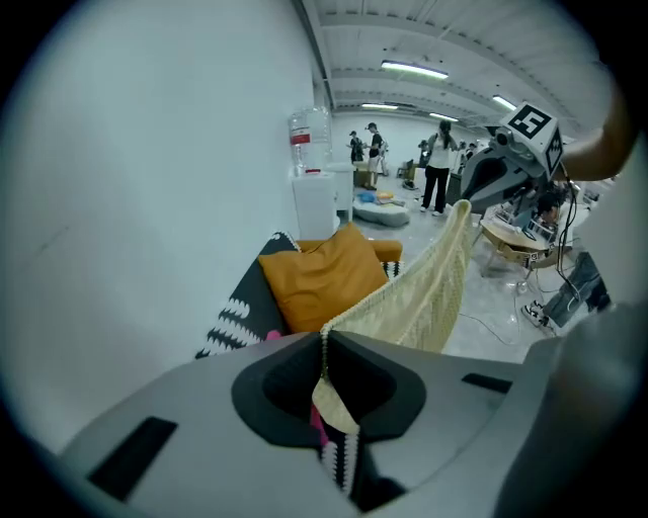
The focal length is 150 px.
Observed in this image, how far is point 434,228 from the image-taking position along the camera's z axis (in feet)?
6.679

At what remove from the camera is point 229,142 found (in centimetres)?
41.5

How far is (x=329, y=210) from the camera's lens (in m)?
1.102

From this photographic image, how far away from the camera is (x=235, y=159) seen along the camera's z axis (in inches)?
18.25

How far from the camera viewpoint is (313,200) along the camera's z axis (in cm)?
105.3

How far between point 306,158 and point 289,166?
130 mm

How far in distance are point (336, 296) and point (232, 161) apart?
2.133ft

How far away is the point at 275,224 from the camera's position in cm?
80.3

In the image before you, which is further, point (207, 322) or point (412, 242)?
point (412, 242)

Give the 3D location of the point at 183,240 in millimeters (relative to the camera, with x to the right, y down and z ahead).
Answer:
(-356, -44, 313)

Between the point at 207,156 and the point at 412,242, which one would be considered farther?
the point at 412,242

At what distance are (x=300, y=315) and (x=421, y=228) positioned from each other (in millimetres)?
2271

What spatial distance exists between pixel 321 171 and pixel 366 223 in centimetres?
146.4

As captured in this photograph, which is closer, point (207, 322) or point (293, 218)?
point (207, 322)

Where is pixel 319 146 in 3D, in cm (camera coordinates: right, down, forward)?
(-2.2, -72.8, 87.4)

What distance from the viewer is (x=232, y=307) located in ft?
1.492

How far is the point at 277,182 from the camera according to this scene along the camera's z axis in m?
0.791

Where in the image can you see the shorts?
(425,288)
